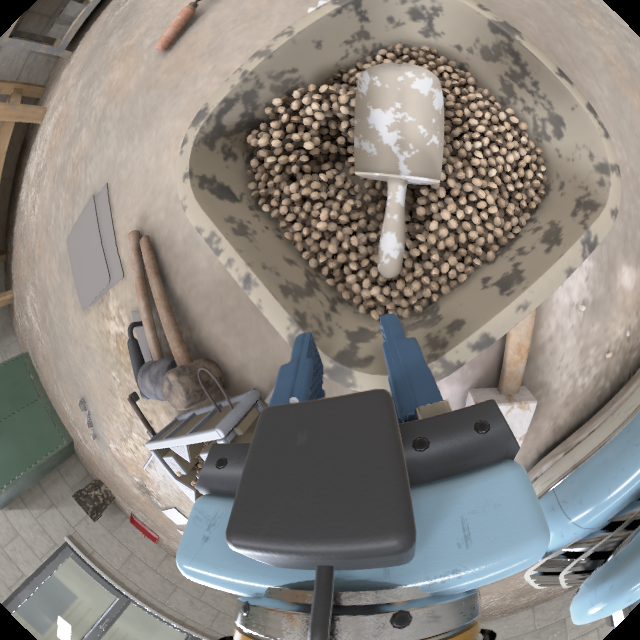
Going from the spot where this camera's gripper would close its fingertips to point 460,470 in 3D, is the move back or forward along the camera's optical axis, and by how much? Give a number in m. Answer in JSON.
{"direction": "back", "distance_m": 0.108}

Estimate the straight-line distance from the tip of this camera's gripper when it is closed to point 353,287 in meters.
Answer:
0.10

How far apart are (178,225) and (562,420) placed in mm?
663

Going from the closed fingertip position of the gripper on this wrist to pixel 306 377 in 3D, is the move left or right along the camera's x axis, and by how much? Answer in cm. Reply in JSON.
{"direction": "left", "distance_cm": 2.5}

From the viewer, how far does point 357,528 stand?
28 mm

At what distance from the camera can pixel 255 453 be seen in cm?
4.6

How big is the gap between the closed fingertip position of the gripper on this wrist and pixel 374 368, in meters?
0.05

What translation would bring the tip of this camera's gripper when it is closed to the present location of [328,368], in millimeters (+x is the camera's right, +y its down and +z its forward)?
(-12, 24, 43)

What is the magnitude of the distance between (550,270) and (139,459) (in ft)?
3.37

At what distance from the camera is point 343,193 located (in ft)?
0.79

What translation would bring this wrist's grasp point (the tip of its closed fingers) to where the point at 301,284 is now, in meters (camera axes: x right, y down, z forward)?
(-0.035, -0.046, 0.074)

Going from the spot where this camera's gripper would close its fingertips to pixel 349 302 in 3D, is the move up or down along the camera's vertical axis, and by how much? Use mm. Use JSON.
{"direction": "up", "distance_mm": 32}

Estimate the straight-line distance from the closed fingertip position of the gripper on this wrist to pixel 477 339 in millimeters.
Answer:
96

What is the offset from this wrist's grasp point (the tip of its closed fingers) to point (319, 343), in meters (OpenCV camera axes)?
(-0.019, 0.004, 0.044)

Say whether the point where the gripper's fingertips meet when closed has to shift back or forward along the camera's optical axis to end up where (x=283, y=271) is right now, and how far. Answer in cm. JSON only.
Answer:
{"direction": "forward", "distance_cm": 6.5}

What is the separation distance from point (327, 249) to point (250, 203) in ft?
0.32

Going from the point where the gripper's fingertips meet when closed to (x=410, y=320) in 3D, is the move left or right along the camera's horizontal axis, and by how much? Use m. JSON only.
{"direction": "right", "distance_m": 0.070}

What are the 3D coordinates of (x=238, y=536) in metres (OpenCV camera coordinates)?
(-0.013, 0.035, 0.030)

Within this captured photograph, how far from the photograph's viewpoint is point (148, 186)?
325 millimetres

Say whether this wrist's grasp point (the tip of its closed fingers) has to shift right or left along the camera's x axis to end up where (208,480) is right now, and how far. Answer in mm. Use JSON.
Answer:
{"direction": "left", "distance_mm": 53}
